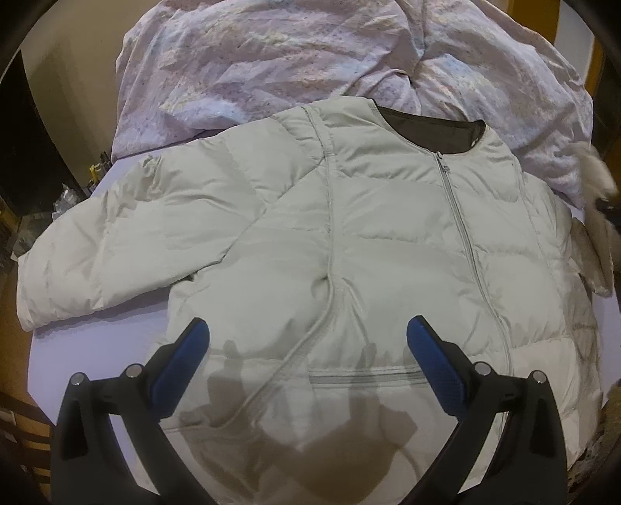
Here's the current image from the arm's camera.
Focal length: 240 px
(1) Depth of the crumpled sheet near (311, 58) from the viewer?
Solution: 26.4 cm from the camera.
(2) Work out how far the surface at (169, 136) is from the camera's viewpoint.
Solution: 32.6 cm.
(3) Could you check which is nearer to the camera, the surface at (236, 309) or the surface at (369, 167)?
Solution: the surface at (236, 309)
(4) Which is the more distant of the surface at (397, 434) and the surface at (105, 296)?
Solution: The surface at (105, 296), by depth.
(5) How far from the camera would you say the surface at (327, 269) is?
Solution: Its depth is about 16.6 cm.
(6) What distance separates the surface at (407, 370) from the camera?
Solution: Maybe 13.2 cm.
